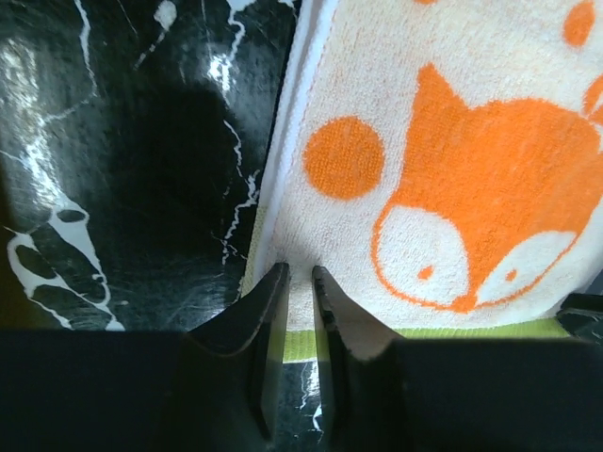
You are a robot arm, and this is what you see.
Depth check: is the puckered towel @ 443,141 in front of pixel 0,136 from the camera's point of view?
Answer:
Nope.
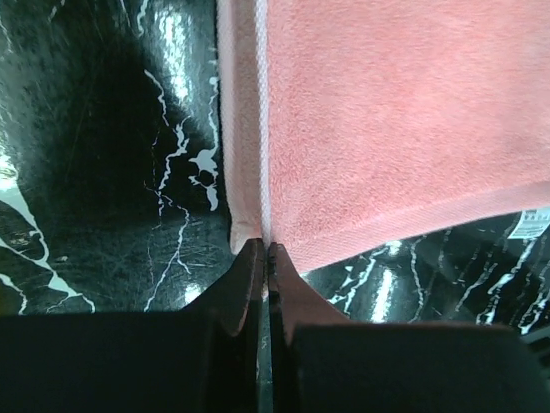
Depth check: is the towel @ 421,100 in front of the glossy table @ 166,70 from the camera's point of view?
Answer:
Nope.
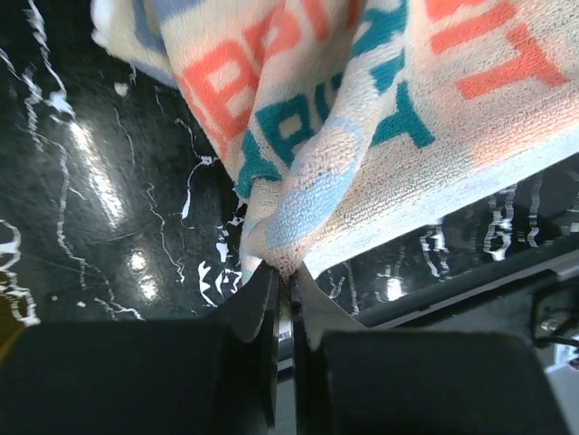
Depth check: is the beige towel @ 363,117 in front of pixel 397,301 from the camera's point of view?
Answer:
Yep.
